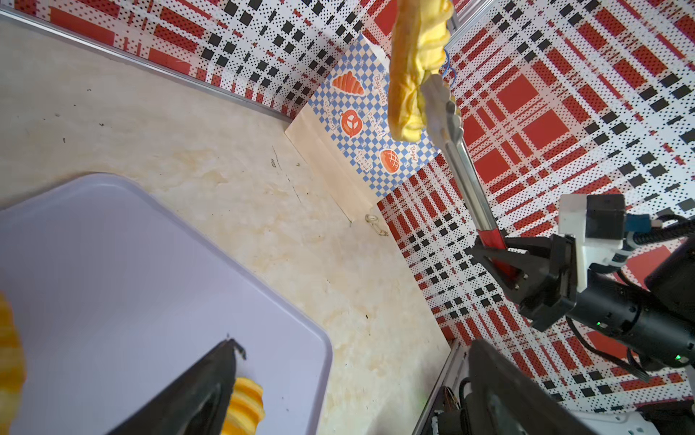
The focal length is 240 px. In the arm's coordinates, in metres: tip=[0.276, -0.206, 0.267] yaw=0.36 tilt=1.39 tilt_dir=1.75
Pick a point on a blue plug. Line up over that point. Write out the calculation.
Blue plug: pixel (639, 223)
Where the gripper would land: below the picture
Gap right in the picture ≈ 0.231 m
Gap up in the picture ≈ 0.123 m
Picture right, in the arm's axes = (cos(yaw), sin(yaw)) = (cos(0.36), sin(0.36)) = (0.936, 0.352)
Picture up, in the arm's axes = (-sin(yaw), cos(yaw)) = (-0.352, 0.936)
Move = gap right × picture right + gap up × picture up = 0.231 × (0.936, 0.352) + 0.123 × (-0.352, 0.936) = (0.173, 0.196) m
New position = tip + move = (0.276, -0.206) + (0.173, 0.196) = (0.449, -0.010) m
Distance to move = √(0.173² + 0.196²) = 0.261 m
Lined up before the move (within 0.02 m)? 0.261 ≥ 0.02, so no
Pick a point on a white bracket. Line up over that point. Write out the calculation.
White bracket: pixel (577, 226)
Where the gripper would land: below the picture
Gap right in the picture ≈ 0.196 m
Gap up in the picture ≈ 0.125 m
Picture right, in the arm's axes = (cos(yaw), sin(yaw)) = (cos(0.36), sin(0.36)) = (0.936, 0.352)
Picture up, in the arm's axes = (-sin(yaw), cos(yaw)) = (-0.352, 0.936)
Move = gap right × picture right + gap up × picture up = 0.196 × (0.936, 0.352) + 0.125 × (-0.352, 0.936) = (0.139, 0.186) m
New position = tip + move = (0.276, -0.206) + (0.139, 0.186) = (0.415, -0.020) m
Distance to move = √(0.139² + 0.186²) = 0.232 m
Lined up before the move (within 0.02 m)? 0.232 ≥ 0.02, so no
